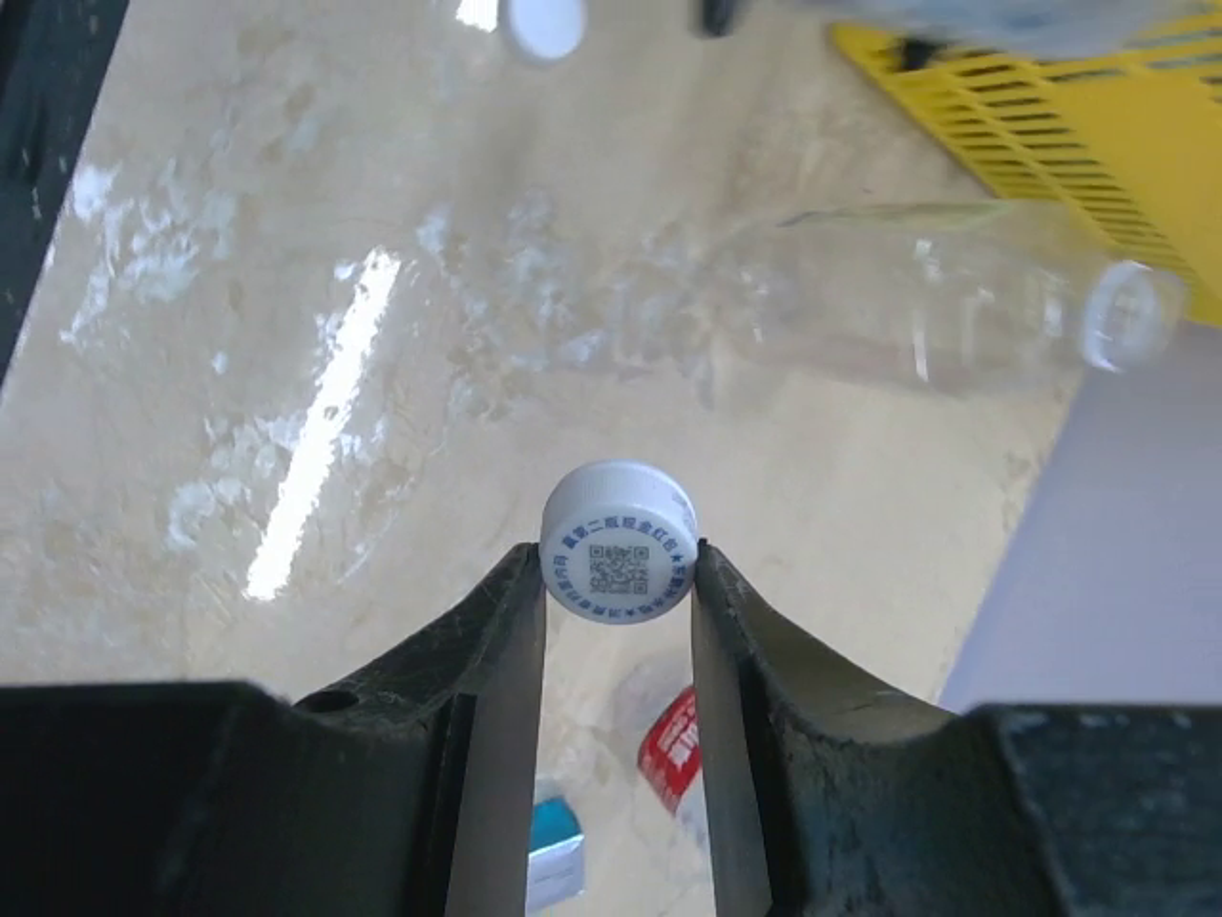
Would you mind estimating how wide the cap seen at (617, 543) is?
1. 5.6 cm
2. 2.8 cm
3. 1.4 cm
2. 2.8 cm

